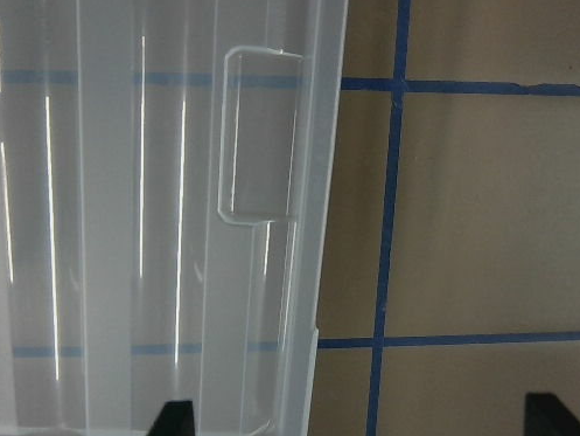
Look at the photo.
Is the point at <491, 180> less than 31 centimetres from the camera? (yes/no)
No.
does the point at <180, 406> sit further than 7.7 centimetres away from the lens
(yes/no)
Yes.
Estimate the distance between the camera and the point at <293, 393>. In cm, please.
Looks like 31 centimetres.
